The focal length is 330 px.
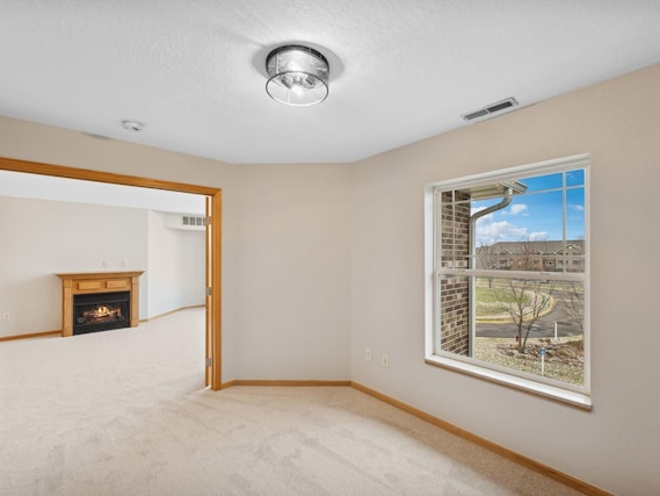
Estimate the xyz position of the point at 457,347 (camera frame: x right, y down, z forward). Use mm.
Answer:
(1088, 847, 2779)

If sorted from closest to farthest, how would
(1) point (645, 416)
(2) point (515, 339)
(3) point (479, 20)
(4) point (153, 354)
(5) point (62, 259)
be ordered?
(3) point (479, 20) < (1) point (645, 416) < (2) point (515, 339) < (4) point (153, 354) < (5) point (62, 259)

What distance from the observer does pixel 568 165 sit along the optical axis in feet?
6.74

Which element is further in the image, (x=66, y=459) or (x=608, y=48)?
(x=66, y=459)

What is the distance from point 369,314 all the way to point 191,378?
7.07ft

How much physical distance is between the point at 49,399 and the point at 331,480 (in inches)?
118

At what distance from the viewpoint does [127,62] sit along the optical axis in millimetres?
1661

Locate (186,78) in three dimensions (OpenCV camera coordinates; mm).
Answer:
(-783, -925, 1816)

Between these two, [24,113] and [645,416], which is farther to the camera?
[24,113]

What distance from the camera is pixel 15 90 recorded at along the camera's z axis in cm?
195

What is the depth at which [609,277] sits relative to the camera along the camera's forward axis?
182 centimetres

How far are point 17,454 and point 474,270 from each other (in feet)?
11.6

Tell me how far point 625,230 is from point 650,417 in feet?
3.20

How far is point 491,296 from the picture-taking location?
2.55 m

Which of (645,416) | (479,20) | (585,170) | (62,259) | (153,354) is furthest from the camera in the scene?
(62,259)

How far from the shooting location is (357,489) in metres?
1.94

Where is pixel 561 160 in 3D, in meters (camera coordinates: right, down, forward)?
(1.46, -0.55, 2.03)

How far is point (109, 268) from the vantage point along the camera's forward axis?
6.46 metres

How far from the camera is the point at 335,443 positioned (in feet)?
7.89

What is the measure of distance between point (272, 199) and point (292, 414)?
2082mm

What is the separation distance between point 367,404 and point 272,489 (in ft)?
4.22

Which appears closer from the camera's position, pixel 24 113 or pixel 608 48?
pixel 608 48

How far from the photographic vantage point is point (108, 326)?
6.22 meters
